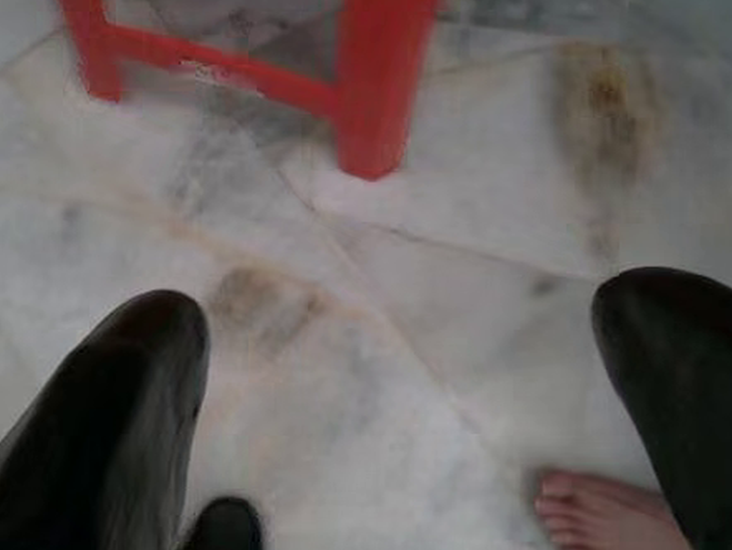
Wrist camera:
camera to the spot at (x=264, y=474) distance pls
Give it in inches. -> approximately 24.7in
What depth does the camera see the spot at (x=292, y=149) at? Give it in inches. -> approximately 27.0in
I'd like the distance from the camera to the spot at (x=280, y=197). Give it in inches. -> approximately 26.6in
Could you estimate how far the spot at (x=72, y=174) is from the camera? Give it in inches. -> approximately 25.9in
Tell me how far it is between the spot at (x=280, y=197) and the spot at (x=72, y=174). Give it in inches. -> approximately 8.4in
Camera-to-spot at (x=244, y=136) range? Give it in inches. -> approximately 26.9in
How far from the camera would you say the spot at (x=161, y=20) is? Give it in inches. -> approximately 27.2in
